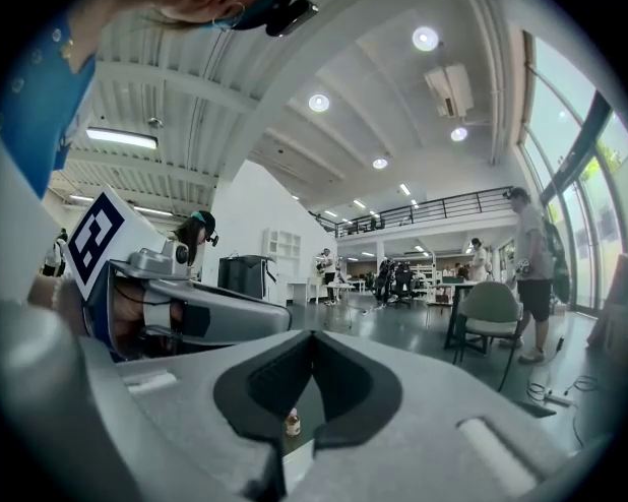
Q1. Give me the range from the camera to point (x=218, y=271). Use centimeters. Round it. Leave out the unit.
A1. 238

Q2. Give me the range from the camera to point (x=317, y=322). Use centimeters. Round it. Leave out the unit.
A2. 251

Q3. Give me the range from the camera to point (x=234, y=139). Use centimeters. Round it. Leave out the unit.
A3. 173

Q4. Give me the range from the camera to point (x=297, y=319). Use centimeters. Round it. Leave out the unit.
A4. 263

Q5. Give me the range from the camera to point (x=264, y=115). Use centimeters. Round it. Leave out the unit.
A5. 124

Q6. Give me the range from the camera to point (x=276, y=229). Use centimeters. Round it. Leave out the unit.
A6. 387

